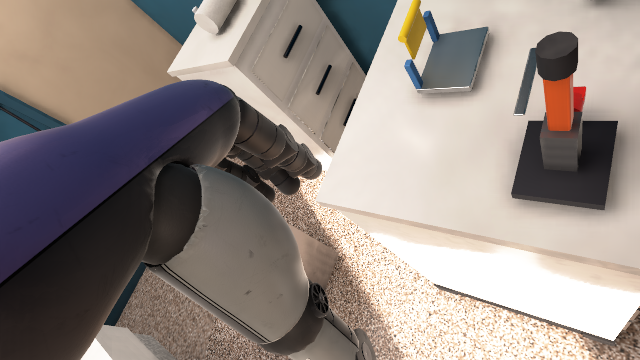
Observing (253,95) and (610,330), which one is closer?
(610,330)

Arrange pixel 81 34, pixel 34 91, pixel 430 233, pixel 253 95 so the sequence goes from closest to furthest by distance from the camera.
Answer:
pixel 430 233, pixel 253 95, pixel 34 91, pixel 81 34

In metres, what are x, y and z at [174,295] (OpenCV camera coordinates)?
(-0.926, 0.735, 2.157)

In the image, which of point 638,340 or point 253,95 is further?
point 253,95

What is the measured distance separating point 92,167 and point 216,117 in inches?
3.07

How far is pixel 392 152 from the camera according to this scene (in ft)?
2.104

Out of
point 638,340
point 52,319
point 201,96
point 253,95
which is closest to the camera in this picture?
point 52,319

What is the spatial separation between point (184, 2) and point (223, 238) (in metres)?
2.361

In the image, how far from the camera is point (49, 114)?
2009mm

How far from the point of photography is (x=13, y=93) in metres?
1.879

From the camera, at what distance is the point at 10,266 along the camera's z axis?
72mm

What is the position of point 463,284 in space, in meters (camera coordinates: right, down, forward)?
(0.428, 0.311, 1.011)

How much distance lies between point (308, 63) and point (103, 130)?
1.483m

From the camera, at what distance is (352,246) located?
1604mm

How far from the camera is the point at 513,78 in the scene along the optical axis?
573 mm

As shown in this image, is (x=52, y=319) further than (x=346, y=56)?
No

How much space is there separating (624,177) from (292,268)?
0.484 meters

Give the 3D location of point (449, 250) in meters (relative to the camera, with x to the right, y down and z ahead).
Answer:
(0.262, 0.143, 0.687)

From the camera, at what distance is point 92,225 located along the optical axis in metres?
0.089

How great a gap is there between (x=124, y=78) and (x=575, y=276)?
2596mm

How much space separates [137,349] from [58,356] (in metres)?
1.241

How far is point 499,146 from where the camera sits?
532 millimetres

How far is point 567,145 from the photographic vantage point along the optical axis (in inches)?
15.55
